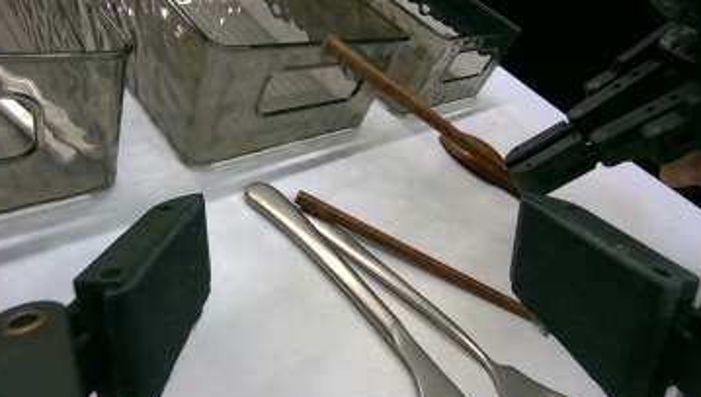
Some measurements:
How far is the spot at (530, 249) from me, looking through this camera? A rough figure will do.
10 cm
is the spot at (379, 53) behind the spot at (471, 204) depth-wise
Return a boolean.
False
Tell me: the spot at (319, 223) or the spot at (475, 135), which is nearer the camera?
The spot at (319, 223)
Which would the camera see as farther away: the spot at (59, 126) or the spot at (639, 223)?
The spot at (639, 223)
